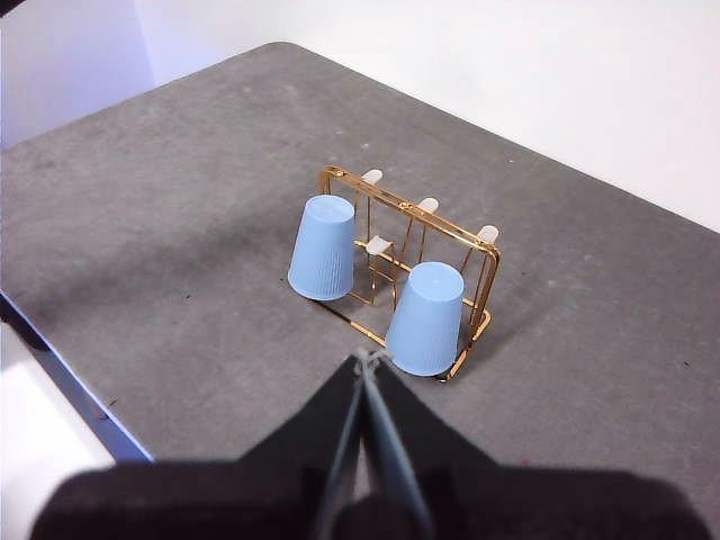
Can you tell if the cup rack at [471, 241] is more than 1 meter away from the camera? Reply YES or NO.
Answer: NO
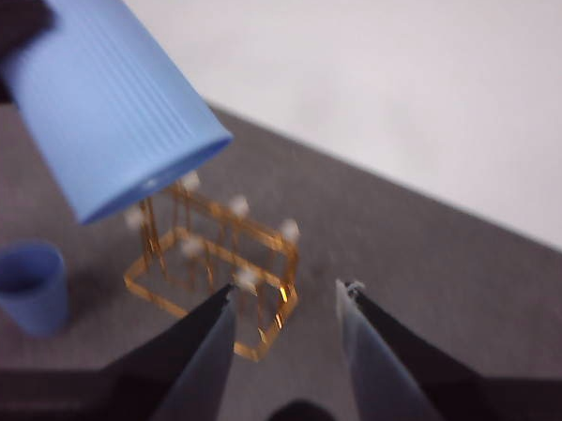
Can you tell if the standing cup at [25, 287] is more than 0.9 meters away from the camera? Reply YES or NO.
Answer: NO
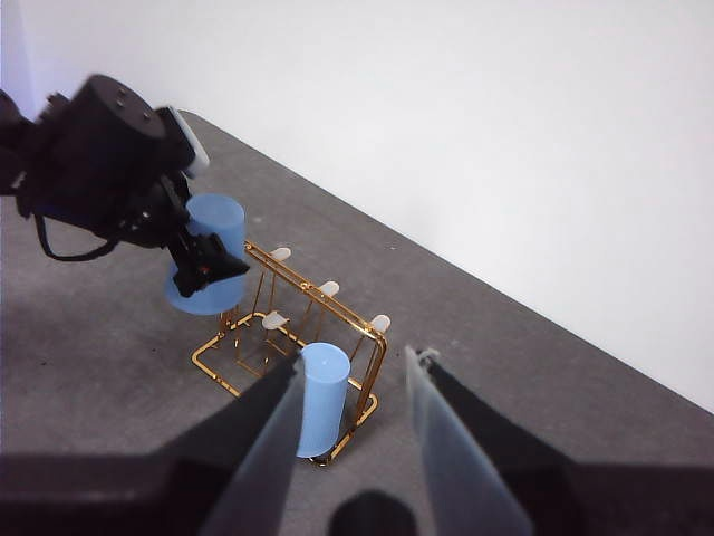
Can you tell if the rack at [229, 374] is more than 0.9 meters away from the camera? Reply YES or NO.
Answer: NO
